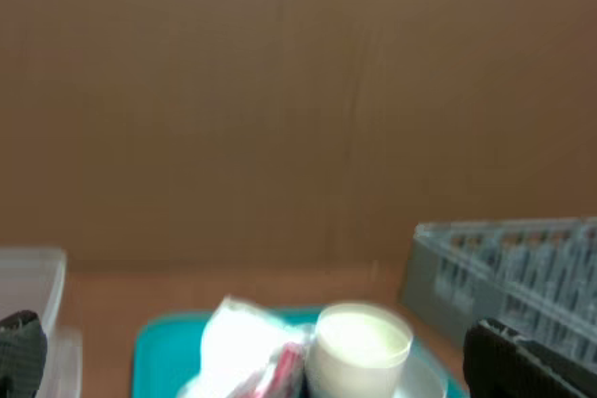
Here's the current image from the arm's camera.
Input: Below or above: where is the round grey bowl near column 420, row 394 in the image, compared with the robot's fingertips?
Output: below
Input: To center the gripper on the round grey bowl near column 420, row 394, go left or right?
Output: right
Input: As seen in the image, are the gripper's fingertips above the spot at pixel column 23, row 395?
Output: yes
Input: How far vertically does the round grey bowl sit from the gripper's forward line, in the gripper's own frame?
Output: 26.8 cm down
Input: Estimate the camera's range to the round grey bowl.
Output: approximately 38.6 cm
